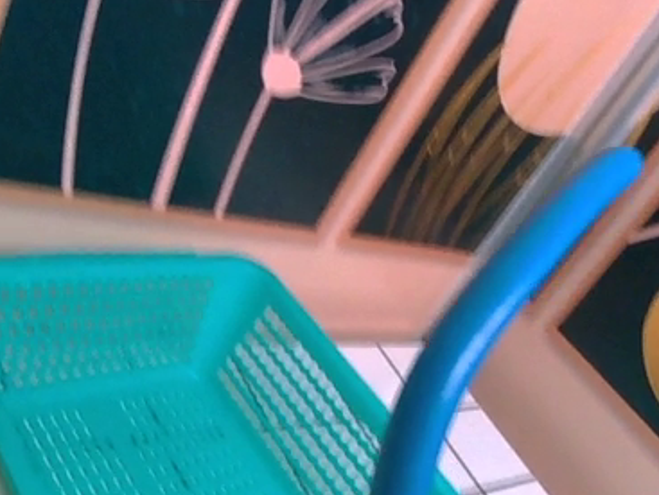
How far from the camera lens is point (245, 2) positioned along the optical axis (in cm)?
49.3

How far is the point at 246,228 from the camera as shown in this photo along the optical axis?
629mm

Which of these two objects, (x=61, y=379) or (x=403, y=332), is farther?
(x=403, y=332)

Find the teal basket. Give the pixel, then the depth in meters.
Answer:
(140, 386), 0.553 meters

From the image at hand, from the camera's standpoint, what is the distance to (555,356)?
31.21 inches

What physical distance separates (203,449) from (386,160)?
0.30 m

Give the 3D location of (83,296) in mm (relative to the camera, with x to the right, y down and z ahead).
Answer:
(-165, 34, 484)

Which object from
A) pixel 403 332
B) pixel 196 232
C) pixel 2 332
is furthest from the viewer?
pixel 403 332

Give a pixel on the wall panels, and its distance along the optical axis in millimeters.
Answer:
(158, 26), 475 millimeters

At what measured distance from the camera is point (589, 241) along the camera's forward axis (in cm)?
77.8

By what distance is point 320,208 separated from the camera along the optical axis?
25.92 inches

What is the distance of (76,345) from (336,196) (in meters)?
0.27

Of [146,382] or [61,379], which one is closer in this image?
[61,379]

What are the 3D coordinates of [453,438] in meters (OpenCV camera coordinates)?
(0.126, 0.195, 0.709)

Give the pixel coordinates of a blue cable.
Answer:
(417, 458)

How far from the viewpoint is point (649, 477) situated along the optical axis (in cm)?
69.5

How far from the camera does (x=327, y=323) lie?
77.5 centimetres

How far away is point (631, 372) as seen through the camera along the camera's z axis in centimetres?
72.5

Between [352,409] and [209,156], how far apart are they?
22.3 centimetres

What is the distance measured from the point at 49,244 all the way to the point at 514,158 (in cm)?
47.0
